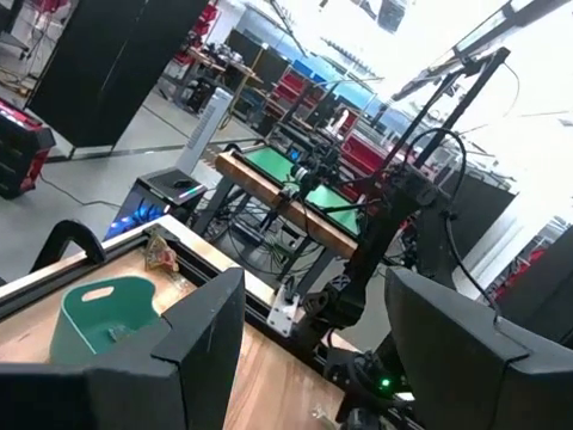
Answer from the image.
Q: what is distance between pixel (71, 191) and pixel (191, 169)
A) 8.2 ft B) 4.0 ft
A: B) 4.0 ft
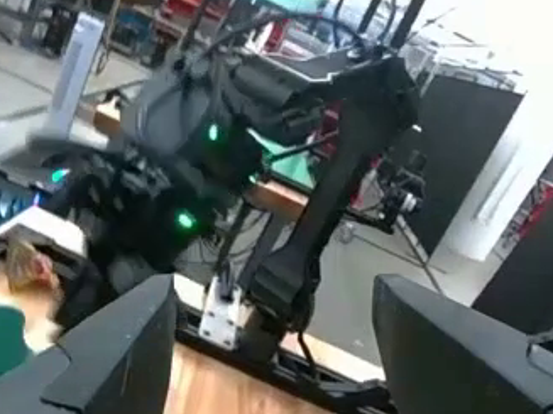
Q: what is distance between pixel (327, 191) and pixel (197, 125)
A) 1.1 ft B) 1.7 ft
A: A) 1.1 ft
